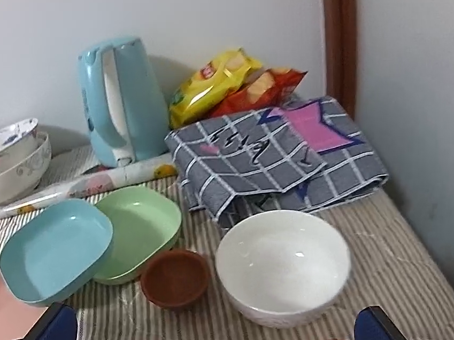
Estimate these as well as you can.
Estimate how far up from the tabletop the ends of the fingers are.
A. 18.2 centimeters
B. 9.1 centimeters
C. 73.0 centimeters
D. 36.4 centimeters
A.
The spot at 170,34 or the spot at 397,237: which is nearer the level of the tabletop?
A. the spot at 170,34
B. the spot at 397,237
B.
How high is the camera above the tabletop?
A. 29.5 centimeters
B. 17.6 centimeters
A.
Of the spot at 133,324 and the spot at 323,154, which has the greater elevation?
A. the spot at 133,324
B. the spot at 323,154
B.
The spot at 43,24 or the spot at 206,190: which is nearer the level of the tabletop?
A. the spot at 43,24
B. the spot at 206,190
B.
